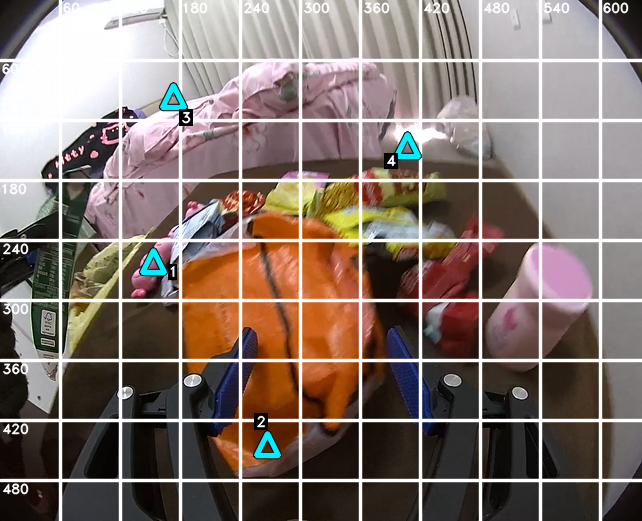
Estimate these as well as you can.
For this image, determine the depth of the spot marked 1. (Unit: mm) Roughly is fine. 228
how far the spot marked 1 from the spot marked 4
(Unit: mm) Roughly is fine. 1894
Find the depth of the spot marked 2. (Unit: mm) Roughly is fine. 96
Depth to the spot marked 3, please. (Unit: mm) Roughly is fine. 1761
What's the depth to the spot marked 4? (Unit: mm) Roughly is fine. 1644
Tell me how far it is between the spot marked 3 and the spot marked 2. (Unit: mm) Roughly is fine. 2939
